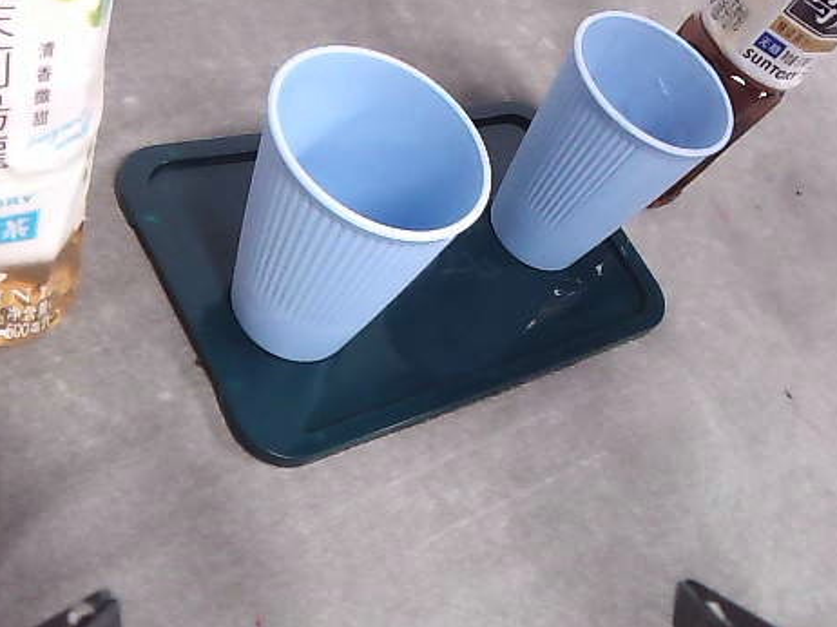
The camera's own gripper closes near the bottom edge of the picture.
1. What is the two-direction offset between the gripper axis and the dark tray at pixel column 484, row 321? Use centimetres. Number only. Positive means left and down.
(-4.2, 3.1)
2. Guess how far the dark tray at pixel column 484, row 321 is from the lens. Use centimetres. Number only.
41.6
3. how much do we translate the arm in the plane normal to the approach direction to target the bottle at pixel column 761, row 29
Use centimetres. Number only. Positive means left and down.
(-17.5, -10.5)
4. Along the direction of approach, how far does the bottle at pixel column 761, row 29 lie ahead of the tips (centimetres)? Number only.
33.6
